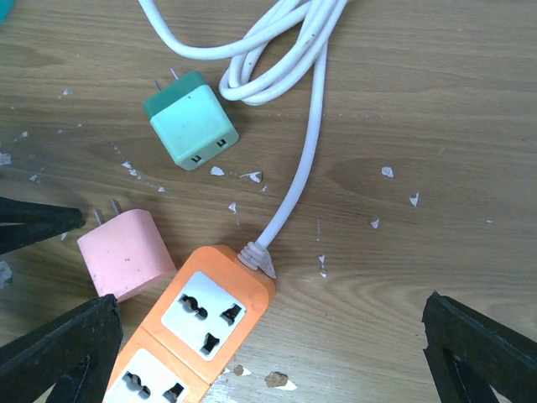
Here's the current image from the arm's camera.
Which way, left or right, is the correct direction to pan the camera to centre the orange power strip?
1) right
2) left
2) left
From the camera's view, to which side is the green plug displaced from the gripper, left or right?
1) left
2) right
1) left
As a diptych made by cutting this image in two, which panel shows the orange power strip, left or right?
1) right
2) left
2) left
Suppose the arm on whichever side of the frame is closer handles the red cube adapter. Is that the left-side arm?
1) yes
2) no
1) yes
